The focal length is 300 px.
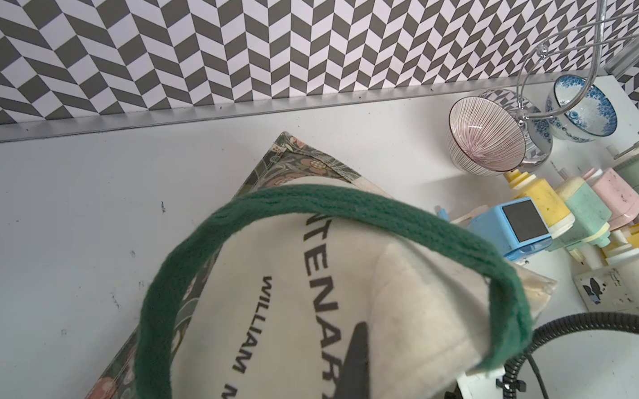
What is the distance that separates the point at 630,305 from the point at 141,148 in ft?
2.078

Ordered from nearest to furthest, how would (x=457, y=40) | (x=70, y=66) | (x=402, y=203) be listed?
(x=402, y=203)
(x=70, y=66)
(x=457, y=40)

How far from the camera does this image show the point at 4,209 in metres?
0.327

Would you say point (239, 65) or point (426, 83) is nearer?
point (239, 65)

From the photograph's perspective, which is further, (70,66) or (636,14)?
(636,14)

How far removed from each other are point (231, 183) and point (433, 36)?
0.353 m

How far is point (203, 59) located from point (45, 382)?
0.327 meters

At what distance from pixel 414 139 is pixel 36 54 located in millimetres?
457

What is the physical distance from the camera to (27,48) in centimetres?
31.7

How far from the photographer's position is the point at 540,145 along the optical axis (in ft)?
1.533

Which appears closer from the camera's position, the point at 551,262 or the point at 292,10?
the point at 292,10

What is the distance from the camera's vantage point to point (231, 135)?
0.419m

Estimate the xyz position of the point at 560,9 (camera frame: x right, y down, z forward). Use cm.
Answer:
(39.6, -29.4, 45.6)

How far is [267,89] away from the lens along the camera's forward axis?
1.426ft

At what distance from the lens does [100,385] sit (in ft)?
0.892

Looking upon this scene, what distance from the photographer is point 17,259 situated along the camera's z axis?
0.309 meters

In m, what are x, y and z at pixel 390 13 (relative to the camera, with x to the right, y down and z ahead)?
(0.096, -0.229, 0.386)

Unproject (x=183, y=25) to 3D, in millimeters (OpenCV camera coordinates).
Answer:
(-143, -174, 335)

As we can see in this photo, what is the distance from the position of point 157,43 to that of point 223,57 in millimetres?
69

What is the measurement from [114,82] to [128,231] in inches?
6.47

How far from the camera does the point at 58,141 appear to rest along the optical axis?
1.225 ft

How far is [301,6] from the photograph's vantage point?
1.142 ft

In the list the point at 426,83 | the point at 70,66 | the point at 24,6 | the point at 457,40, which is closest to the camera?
the point at 24,6
